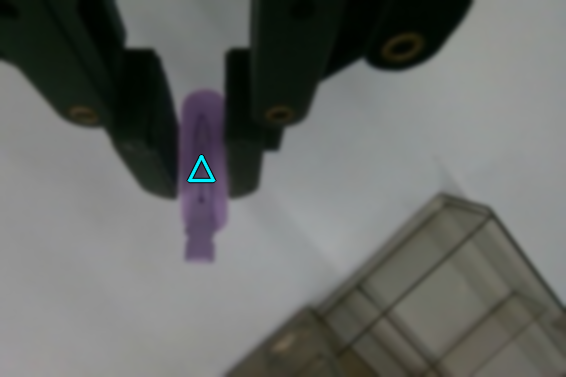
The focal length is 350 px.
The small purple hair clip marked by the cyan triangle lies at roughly 3.8 in from the camera.
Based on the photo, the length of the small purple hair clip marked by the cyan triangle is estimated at 1.9 in.
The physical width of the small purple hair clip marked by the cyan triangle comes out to 0.5 in.
